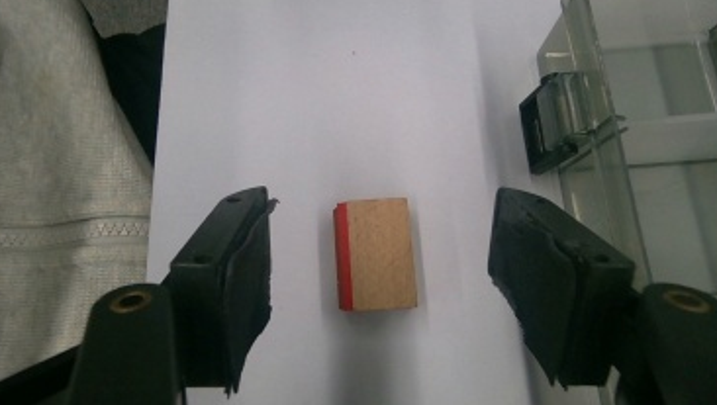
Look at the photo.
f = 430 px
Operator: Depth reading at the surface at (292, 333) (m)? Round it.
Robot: 0.15
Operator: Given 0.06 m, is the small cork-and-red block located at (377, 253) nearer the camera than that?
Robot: nope
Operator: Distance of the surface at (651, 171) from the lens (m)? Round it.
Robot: 0.15
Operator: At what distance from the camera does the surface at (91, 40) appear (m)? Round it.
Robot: 0.22
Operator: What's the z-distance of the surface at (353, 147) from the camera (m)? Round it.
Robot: 0.16
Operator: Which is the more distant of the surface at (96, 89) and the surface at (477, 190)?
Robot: surface at (96, 89)
